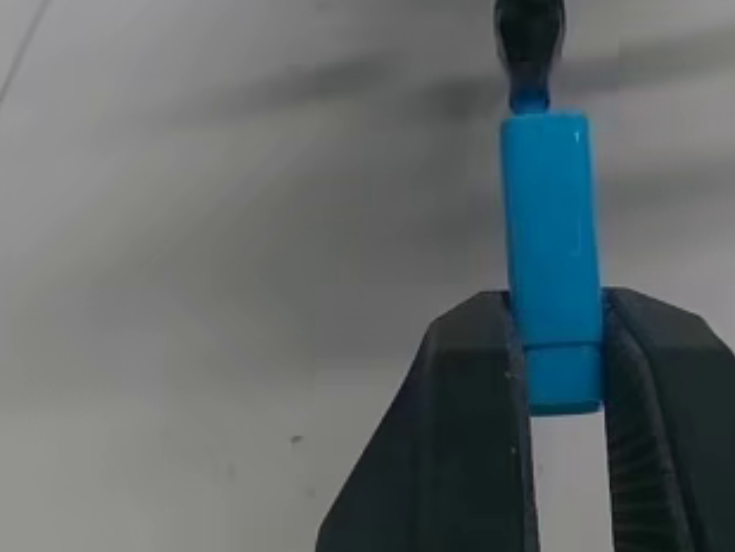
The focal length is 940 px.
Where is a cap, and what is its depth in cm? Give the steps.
Location: (548, 247)
Edge pixels: (545, 110), (561, 413)
Size in pixels = √((561 − 545)² + (413 − 110)²) = 303 px
Actual size ≈ 3.4 cm
Distance = focal length × actual size ÷ size in pixels = 940 × 3.4 ÷ 303 = 10.5 cm
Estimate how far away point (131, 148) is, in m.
0.249
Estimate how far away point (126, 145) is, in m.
0.250
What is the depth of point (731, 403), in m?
0.075
